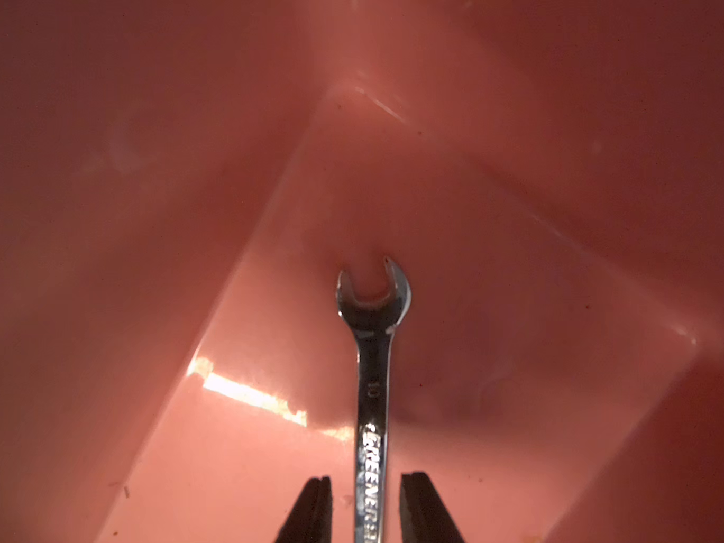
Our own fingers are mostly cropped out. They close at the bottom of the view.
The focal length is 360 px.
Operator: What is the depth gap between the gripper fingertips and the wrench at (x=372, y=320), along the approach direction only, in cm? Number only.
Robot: 3.0
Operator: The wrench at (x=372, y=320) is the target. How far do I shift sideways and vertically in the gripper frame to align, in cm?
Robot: 0.1 left and 3.9 up
